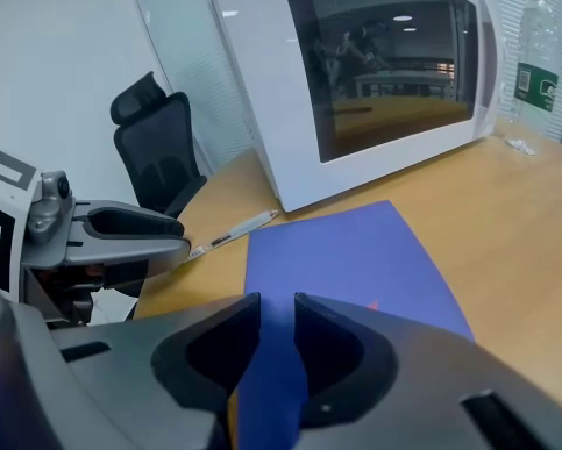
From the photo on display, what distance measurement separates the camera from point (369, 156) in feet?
0.49

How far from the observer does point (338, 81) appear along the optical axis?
10.1cm

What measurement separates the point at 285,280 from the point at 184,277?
0.349 ft

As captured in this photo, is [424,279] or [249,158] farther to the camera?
[249,158]

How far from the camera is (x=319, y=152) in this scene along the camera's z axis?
0.14 m

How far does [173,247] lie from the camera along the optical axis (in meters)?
0.13

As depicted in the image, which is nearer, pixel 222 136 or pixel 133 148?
pixel 133 148

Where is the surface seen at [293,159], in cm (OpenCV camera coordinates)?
(1.0, -5.1, 13.2)

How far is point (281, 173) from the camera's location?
0.14m

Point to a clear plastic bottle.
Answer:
(534, 69)

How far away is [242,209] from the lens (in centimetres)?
21.9

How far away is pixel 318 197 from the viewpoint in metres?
0.16

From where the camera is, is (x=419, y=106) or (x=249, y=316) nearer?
(x=249, y=316)

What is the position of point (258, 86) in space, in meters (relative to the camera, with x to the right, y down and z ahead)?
(-0.014, -0.087, 0.091)

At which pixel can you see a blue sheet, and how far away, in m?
[346,255], 0.138 m

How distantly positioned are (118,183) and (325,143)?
3.535ft

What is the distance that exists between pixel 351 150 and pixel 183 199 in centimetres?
49.3

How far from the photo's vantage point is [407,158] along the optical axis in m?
0.16

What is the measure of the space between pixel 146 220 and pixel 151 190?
843 mm
